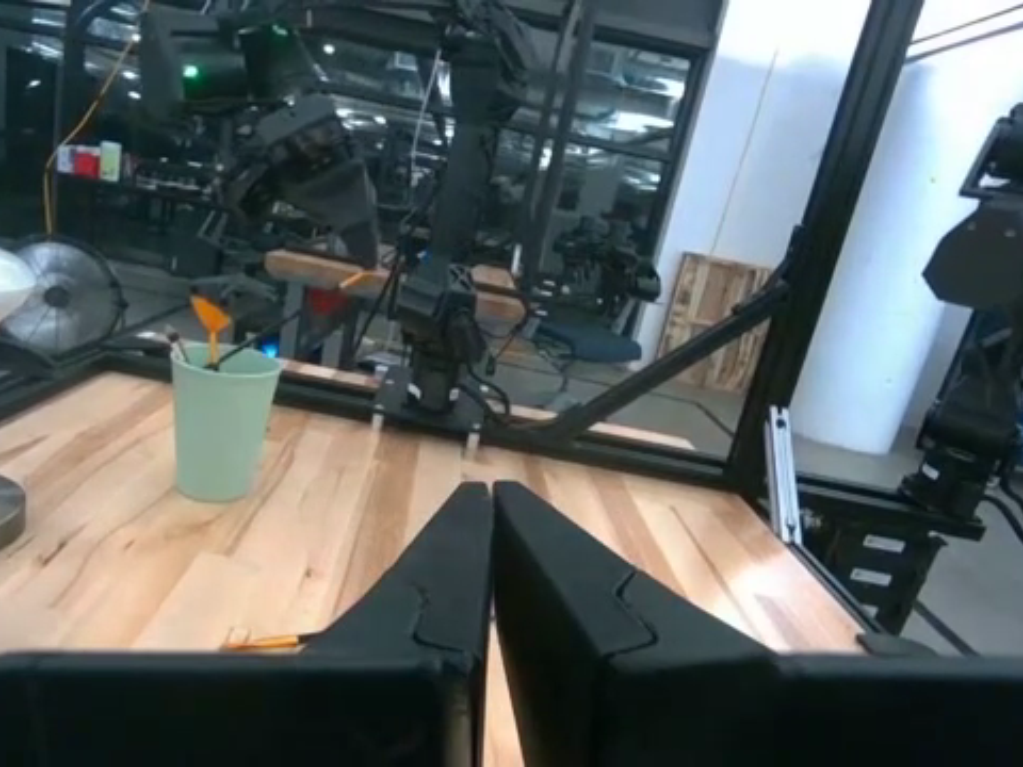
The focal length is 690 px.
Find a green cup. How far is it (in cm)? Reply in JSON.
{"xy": [222, 397], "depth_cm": 49.2}
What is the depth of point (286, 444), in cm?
66.2
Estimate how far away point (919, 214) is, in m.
3.52
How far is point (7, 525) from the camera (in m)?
0.42
